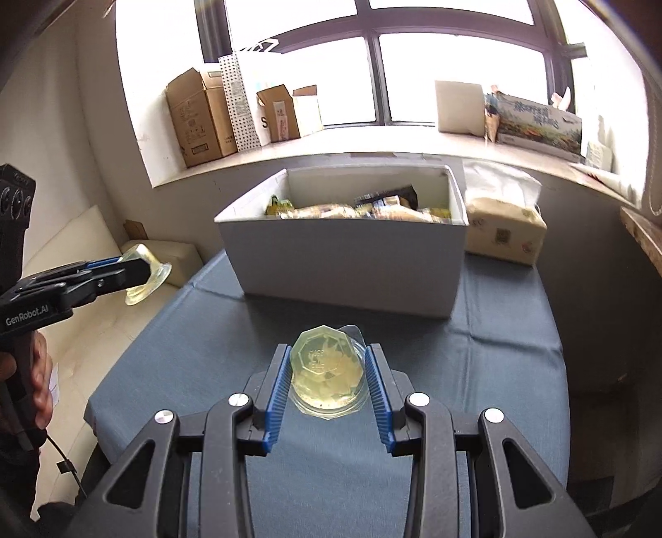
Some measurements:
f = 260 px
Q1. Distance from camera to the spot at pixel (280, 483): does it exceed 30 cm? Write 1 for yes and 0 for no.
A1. 0

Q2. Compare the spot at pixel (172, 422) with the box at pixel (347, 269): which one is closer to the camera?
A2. The spot at pixel (172, 422)

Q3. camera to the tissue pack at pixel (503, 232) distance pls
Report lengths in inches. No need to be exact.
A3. Approx. 12 in

